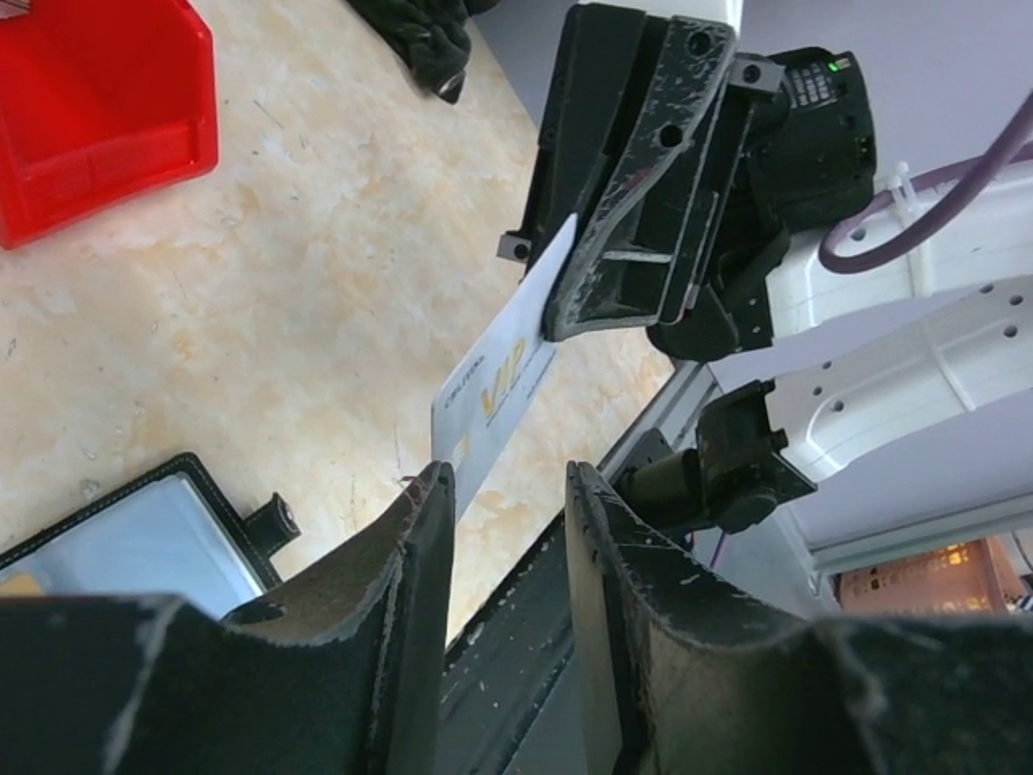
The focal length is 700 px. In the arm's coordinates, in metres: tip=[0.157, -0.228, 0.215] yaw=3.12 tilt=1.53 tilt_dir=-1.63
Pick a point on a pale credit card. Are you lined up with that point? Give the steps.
Pale credit card: at (489, 388)
Where the gripper would land, going straight down: (134, 665)
Gap right in the picture ≈ -0.002 m
Gap up in the picture ≈ 0.026 m
Picture right, in the arm's axes = (cos(yaw), sin(yaw)) = (cos(3.12), sin(3.12)) = (-1.000, 0.022)
Picture up, in the arm's axes = (-sin(yaw), cos(yaw)) = (-0.022, -1.000)
Move = gap right * picture right + gap up * picture up = -0.002 * (-1.000, 0.022) + 0.026 * (-0.022, -1.000) = (0.001, -0.026) m
Goal = tip + move = (0.157, -0.228) + (0.001, -0.026) = (0.158, -0.254) m
Distance to move = sqrt(0.001^2 + (-0.026)^2) = 0.026 m
Lined up (within 0.02 m)? 0.026 >= 0.02, so no
